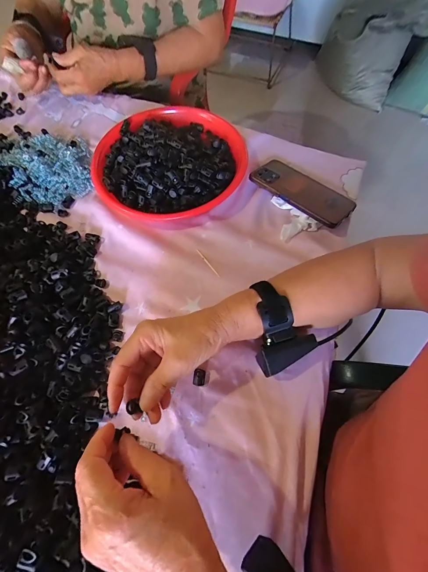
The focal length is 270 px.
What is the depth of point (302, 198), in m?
0.436
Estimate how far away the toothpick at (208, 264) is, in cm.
39.8
